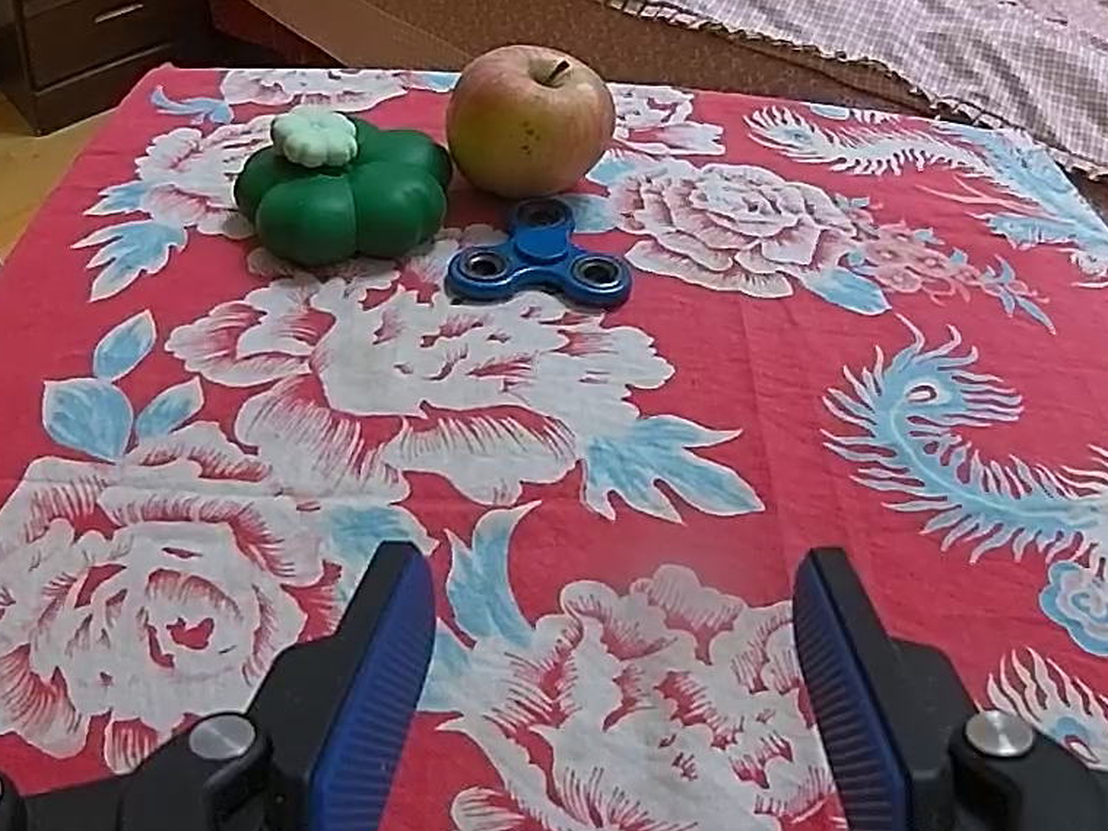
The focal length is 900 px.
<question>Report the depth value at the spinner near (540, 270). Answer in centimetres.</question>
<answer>Close to 35.7cm.</answer>
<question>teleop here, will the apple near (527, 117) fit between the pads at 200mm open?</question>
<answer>Yes</answer>
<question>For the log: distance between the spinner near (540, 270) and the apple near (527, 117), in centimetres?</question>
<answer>Somewhere around 6.6cm.</answer>
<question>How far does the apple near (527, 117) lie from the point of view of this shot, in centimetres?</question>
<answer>Close to 36.7cm.</answer>
